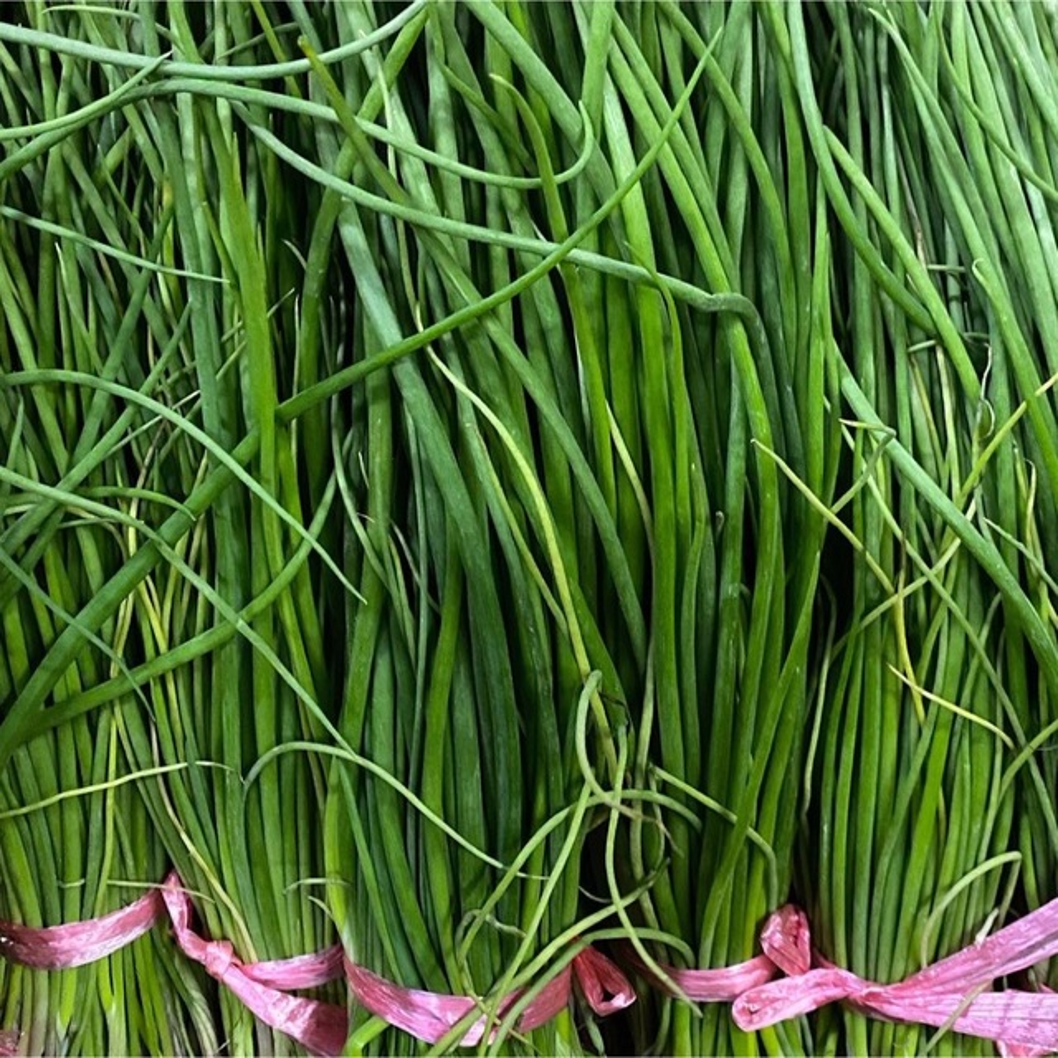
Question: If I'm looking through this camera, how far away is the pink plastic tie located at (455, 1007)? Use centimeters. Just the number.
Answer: 36.0

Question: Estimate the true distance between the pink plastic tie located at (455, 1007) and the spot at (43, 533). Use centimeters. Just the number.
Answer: 16.9

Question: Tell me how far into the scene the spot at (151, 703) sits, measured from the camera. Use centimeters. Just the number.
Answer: 38.1

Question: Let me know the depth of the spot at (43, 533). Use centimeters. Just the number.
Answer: 36.0

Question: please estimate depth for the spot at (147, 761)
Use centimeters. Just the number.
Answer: 37.8

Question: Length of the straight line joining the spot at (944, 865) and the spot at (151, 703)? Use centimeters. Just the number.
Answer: 23.0

